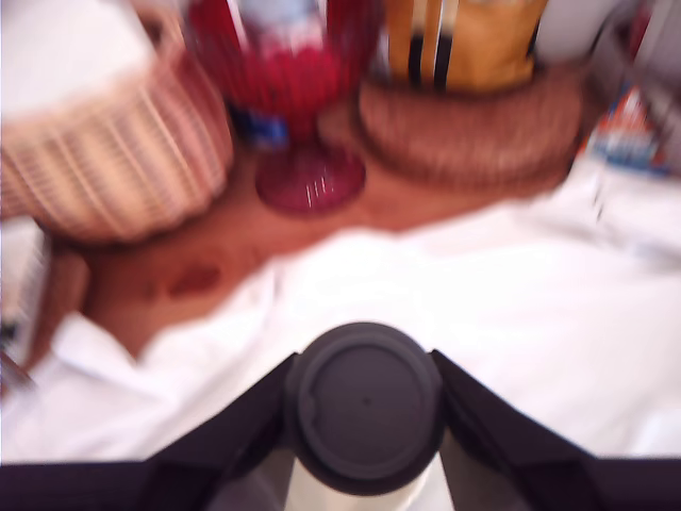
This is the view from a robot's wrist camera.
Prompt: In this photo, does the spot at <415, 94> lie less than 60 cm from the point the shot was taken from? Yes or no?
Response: Yes.

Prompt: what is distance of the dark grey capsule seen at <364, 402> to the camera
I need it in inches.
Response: 3.5 in.

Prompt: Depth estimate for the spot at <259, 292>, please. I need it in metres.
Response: 0.309 m.

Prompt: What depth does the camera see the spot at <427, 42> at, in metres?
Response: 0.368 m.

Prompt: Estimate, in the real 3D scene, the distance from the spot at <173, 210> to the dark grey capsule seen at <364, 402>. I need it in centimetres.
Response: 29.1 cm.

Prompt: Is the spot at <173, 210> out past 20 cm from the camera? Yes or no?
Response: Yes.

